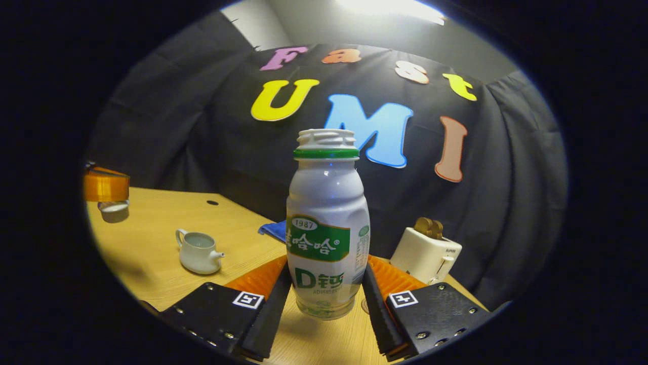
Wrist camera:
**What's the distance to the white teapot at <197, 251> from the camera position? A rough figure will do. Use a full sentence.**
The white teapot at <197, 251> has a depth from the camera of 7in.

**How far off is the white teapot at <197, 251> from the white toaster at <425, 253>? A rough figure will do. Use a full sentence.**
The Euclidean distance from the white toaster at <425, 253> to the white teapot at <197, 251> measures 18in.

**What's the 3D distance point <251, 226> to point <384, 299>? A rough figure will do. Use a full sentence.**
distance from point <251, 226> to point <384, 299> is roughly 21in

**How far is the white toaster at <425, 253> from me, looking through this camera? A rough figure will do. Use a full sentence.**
The camera sees the white toaster at <425, 253> at a depth of 12in.

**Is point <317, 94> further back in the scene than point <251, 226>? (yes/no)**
yes

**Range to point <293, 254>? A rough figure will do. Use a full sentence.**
Relative to the camera, point <293, 254> sits at a depth of 4in.

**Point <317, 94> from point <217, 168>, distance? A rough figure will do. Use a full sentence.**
The distance of point <317, 94> from point <217, 168> is about 24in.

